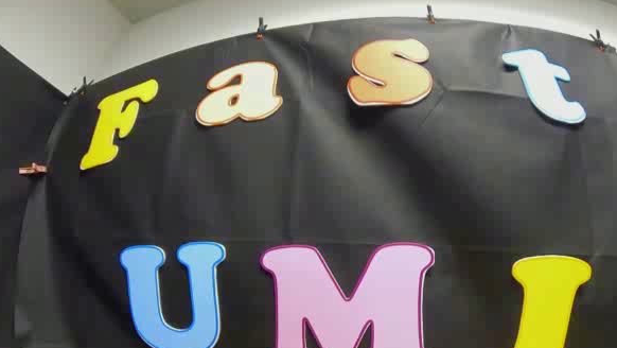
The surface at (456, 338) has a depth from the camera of 532 mm.
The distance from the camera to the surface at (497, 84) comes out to 657 mm.
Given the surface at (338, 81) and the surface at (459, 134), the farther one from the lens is the surface at (338, 81).
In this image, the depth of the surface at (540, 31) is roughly 664 mm.
